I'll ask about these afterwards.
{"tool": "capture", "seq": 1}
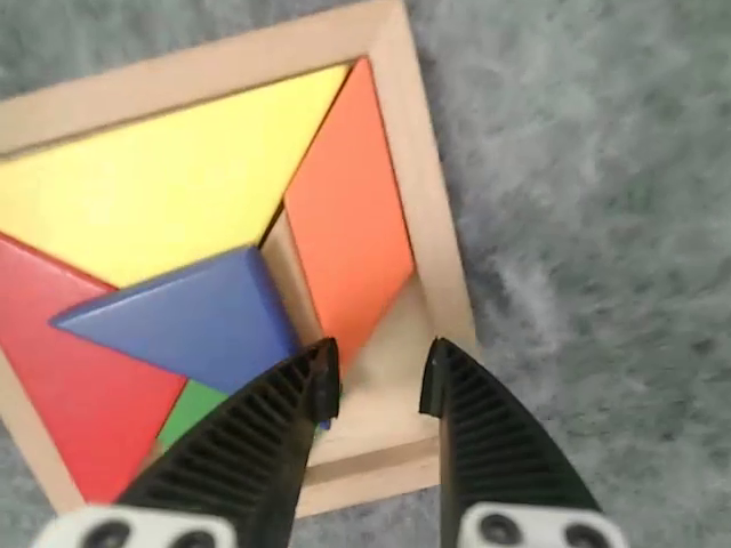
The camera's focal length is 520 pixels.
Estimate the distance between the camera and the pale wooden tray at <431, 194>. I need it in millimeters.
122 mm.
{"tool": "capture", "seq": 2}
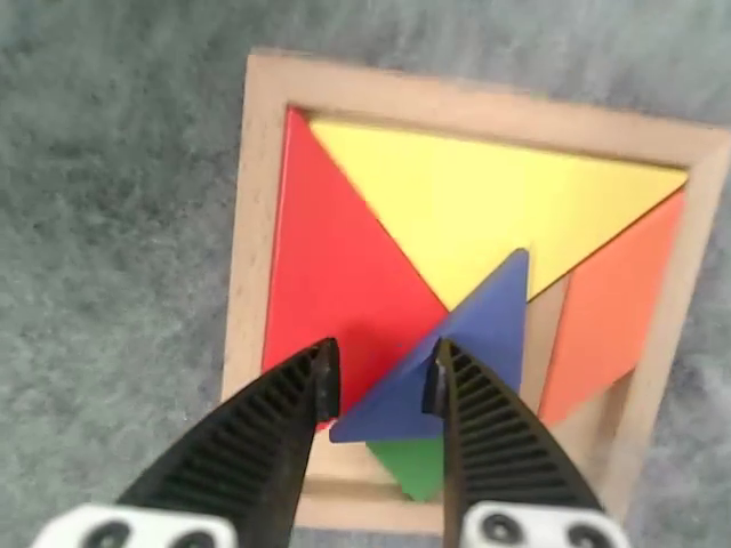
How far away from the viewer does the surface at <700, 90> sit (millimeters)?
136 mm.
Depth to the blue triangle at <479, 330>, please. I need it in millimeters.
136 mm.
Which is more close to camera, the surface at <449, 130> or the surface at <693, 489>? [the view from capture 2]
The surface at <449, 130>.
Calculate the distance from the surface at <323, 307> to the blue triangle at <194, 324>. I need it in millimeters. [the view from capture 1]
32 mm.
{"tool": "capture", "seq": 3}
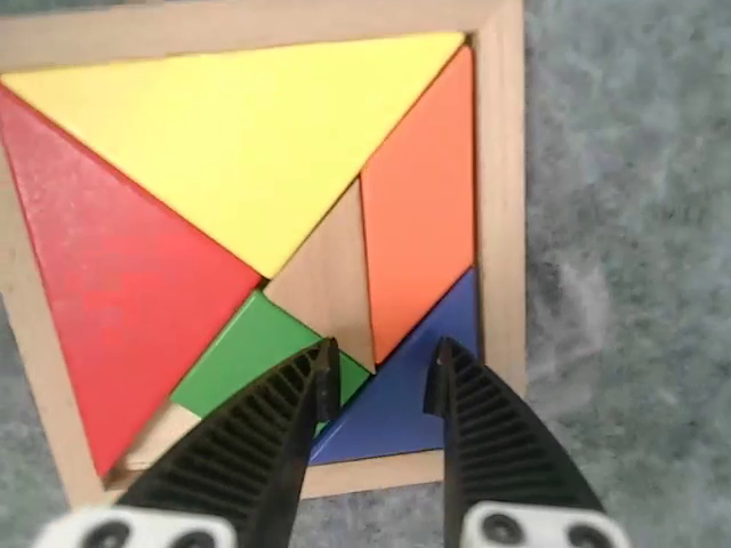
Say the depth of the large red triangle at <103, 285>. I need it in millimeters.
124 mm.
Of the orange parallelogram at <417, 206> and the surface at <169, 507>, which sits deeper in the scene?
The orange parallelogram at <417, 206>.
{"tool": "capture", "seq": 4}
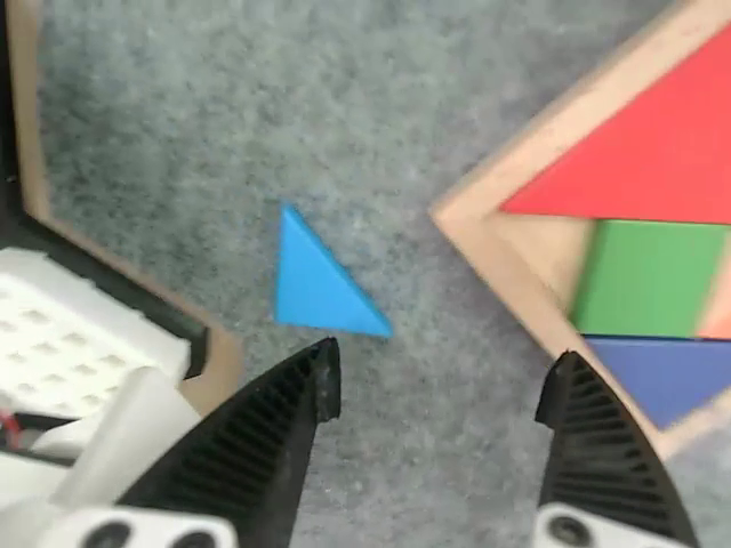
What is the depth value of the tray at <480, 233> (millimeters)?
141 mm.
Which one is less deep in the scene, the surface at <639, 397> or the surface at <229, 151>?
The surface at <229, 151>.
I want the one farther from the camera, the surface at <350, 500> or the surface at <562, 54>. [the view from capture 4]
The surface at <350, 500>.
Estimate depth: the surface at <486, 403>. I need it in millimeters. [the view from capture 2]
102 mm.
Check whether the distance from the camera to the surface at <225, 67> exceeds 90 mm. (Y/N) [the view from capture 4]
Y.
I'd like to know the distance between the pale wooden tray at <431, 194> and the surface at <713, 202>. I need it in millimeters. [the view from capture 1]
71 mm.
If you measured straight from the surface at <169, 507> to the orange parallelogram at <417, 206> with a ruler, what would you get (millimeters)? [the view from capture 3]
81 mm.
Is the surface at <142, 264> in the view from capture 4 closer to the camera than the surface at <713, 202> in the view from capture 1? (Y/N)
N.
